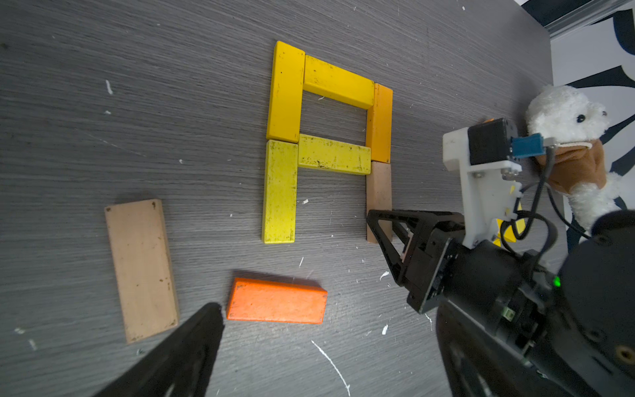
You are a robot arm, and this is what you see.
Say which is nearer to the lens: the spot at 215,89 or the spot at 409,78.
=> the spot at 215,89
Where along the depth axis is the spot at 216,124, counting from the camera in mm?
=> around 197 mm
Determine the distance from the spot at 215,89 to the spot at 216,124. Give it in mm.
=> around 31 mm
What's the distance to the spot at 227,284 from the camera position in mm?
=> around 192 mm
